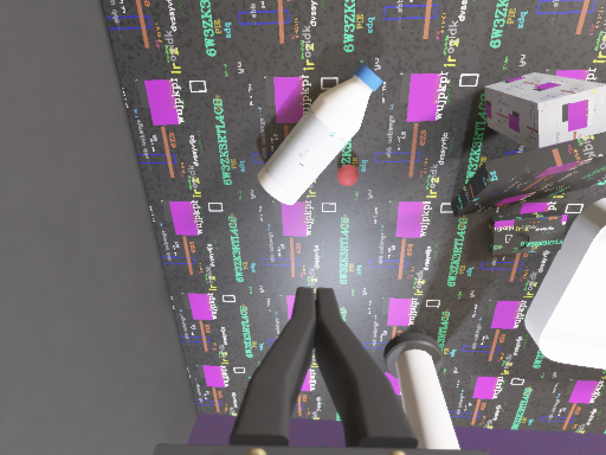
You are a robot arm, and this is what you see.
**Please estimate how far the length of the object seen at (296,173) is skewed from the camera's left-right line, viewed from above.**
around 51 deg

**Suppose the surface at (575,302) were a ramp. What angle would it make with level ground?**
around 0 deg

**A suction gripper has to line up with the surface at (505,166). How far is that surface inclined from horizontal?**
around 35 deg

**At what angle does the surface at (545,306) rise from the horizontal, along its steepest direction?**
around 90 deg

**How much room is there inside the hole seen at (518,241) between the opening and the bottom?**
around 3 mm

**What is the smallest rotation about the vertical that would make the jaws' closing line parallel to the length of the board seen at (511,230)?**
around 11 deg

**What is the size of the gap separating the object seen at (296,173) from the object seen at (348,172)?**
around 20 mm

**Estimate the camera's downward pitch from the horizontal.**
around 63 deg

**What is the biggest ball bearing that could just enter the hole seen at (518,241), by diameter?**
around 25 mm

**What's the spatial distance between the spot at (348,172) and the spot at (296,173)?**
around 69 mm

